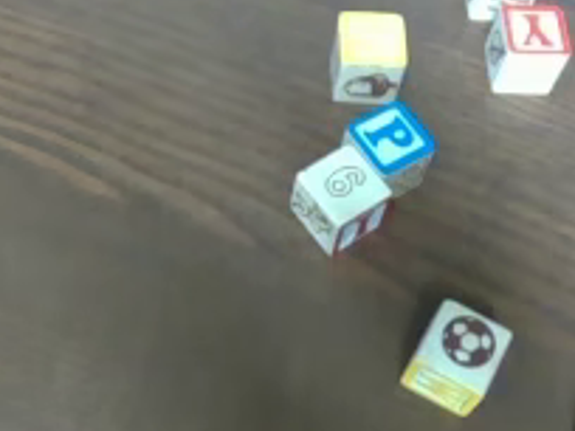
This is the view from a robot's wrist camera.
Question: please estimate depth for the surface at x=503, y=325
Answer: ~0.393m

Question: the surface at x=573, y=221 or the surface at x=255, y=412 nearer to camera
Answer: The surface at x=255, y=412

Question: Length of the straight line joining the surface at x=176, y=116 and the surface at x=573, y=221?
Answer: ~0.190m

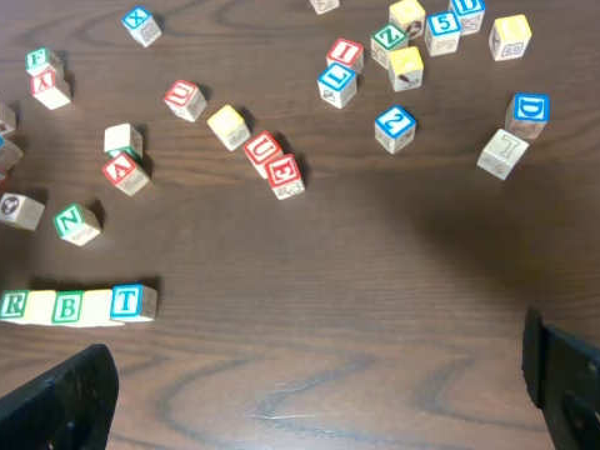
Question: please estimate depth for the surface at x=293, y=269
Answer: ~0.396m

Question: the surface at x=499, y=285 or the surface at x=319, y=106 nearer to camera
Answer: The surface at x=499, y=285

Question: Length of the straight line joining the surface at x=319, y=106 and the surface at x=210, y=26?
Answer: ~0.199m

